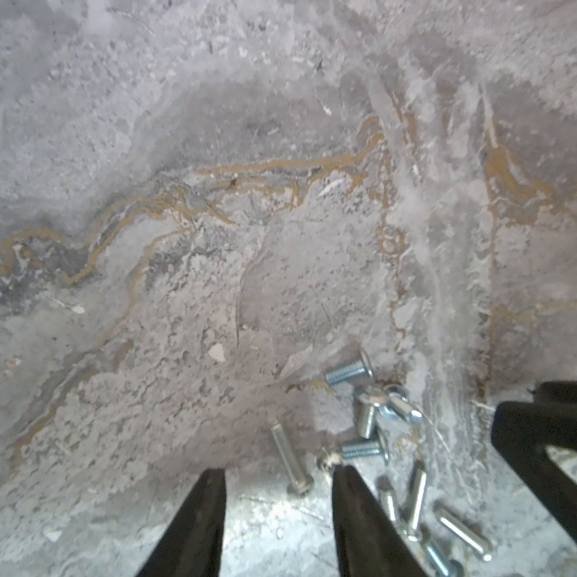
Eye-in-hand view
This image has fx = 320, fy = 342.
**Question:** Sideways adjustment for the small silvery screw at pixel (368, 447) (inches)? Leave out the unit. Count right as positive.
**Answer:** +1.2

**Question:** What depth does the camera see the small silvery screw at pixel (368, 447) at (inches)? Leave out the unit.
**Answer:** 4.4

